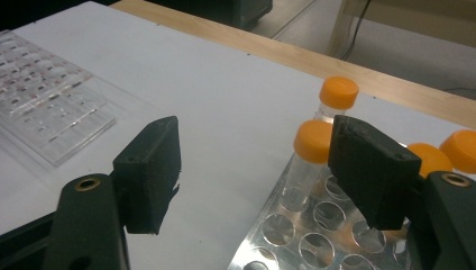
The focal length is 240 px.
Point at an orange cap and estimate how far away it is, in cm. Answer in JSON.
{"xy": [339, 91], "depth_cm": 14.0}
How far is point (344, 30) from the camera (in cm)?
142.5
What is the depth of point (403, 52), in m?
1.705
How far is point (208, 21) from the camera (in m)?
0.520
